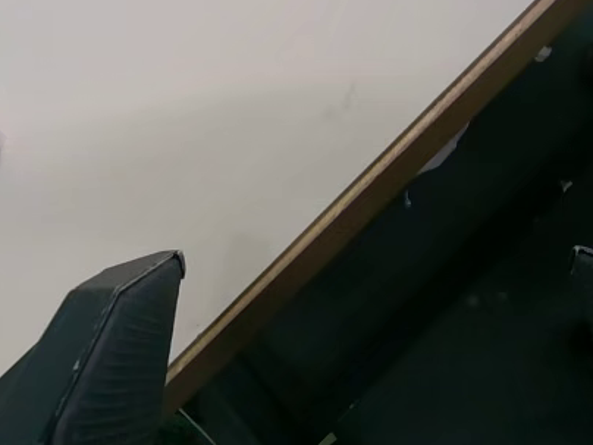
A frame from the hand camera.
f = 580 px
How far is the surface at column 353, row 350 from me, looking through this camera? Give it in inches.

~33 in.

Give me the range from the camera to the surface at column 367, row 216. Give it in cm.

~14 cm.

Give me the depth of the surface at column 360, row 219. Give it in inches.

~5 in.

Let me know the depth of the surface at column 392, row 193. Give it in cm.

~14 cm.

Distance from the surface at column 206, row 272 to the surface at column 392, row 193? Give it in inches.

~2 in.

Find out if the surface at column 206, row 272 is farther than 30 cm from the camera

Nope.

